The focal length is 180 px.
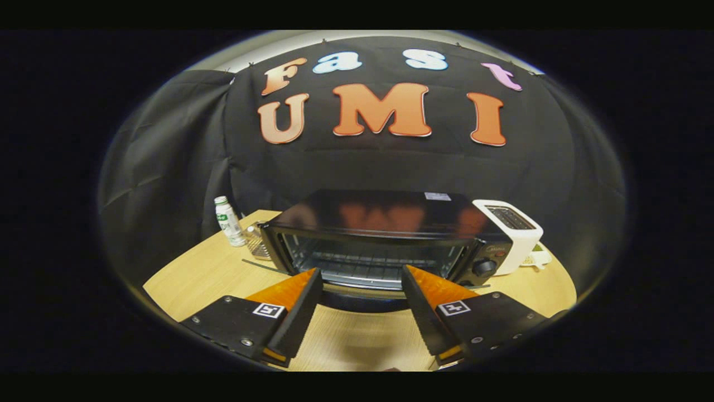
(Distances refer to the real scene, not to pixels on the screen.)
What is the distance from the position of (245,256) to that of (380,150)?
0.641 metres

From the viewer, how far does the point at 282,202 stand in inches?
36.97

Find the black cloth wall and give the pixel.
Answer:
(167, 184)

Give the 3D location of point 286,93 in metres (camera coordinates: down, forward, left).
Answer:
(-0.630, 0.650, 0.361)

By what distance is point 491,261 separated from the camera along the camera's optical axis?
184 mm

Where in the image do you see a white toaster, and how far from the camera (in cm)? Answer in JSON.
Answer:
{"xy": [514, 234], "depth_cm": 23.8}

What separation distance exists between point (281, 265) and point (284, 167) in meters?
0.684

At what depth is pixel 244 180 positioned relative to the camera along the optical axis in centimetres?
94.5

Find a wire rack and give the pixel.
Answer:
(371, 262)

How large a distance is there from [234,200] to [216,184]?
192 millimetres

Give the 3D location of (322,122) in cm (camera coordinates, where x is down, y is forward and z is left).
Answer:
(-41.7, 68.2, 16.6)

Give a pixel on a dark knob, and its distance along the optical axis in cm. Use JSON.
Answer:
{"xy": [483, 267], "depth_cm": 18.3}

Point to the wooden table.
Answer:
(212,273)

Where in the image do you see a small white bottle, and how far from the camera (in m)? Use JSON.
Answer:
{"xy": [228, 222], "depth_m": 0.467}

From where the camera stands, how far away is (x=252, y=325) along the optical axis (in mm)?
54

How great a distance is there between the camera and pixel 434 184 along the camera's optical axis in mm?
684

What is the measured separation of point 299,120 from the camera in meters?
0.700

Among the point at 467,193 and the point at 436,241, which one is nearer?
the point at 436,241

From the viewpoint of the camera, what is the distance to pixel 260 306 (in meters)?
0.072

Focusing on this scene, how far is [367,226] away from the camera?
0.243 meters

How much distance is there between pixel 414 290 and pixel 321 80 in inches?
34.82

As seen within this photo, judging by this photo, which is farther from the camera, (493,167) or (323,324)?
(493,167)
